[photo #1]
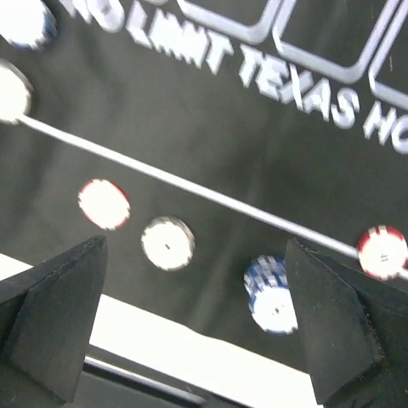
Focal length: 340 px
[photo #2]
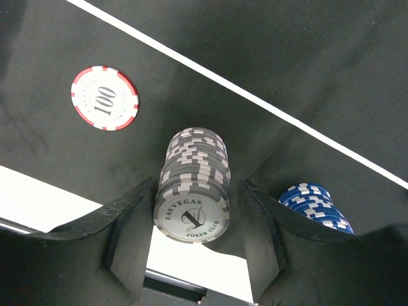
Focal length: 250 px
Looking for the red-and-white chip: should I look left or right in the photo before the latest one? right
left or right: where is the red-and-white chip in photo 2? left
